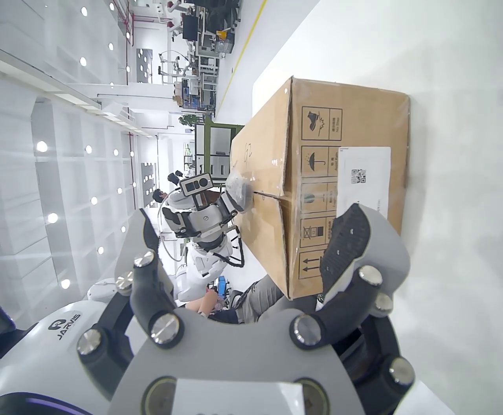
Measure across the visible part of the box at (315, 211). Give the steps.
Physical size ≈ 23.2 cm
Edge pixels: (310, 294), (323, 82)
Apparent size = √((323 - 310)² + (294 - 82)²) = 212 px
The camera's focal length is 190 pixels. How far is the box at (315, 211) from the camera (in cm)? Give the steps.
Distance from the camera = focal length · physical size / apparent size = 190 · 23.2 / 212 = 20.8 cm
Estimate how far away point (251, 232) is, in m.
0.35
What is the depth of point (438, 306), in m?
0.19
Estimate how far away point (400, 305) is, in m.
0.24
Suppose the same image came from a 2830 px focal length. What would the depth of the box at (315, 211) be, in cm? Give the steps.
Distance from the camera = focal length · physical size / apparent size = 2830 · 23.2 / 212 = 309.7 cm
